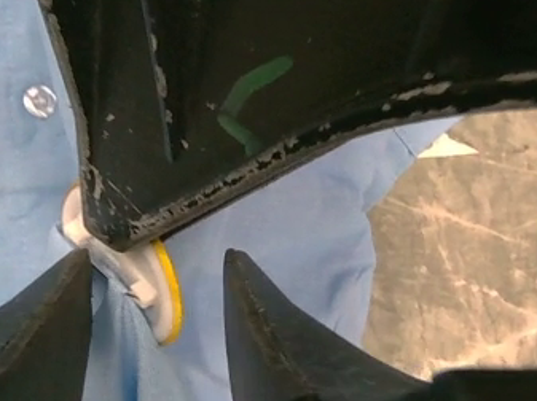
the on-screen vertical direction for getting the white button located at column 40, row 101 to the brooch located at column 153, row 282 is down
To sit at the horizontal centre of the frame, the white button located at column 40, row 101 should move right.
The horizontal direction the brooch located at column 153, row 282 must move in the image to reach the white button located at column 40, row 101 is left.
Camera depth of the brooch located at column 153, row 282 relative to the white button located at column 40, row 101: closer.
